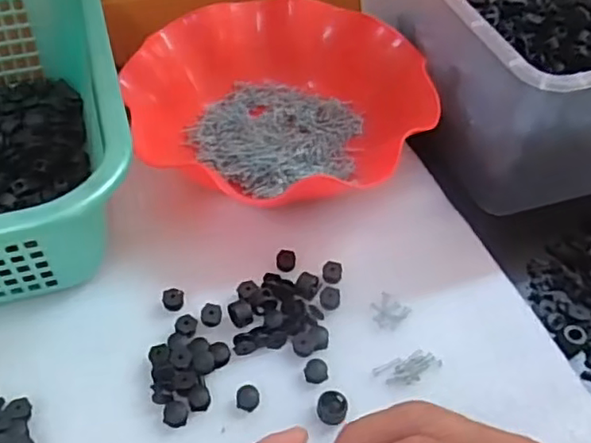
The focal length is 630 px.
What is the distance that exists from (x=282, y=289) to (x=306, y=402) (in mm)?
75

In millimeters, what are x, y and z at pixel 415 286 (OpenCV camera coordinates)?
(79, 43, 421)

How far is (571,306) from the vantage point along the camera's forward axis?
0.425 meters

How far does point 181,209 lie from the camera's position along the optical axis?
0.470 metres

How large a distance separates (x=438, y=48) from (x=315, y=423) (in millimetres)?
284

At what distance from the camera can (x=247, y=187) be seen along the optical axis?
471mm

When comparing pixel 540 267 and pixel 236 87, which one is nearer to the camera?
pixel 540 267

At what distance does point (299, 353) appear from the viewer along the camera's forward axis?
1.256 ft

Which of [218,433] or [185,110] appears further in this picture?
[185,110]

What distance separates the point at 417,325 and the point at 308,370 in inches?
3.00

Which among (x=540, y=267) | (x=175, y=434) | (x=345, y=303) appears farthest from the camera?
(x=540, y=267)

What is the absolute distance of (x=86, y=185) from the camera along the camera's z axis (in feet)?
1.107

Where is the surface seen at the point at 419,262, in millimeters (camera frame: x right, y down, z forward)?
(83, 28, 435)

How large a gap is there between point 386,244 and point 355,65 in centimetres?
17.4

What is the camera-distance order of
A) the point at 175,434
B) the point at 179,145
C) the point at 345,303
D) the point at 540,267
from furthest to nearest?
the point at 179,145 > the point at 540,267 > the point at 345,303 > the point at 175,434

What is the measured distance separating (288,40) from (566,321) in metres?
0.309

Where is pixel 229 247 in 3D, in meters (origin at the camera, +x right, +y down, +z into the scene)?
(-0.047, 0.018, 0.451)

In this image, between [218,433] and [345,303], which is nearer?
[218,433]

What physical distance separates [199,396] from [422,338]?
141 mm

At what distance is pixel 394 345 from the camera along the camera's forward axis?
392 millimetres

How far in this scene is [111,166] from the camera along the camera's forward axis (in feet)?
1.146

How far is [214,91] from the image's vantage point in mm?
528

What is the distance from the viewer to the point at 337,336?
1.300 ft
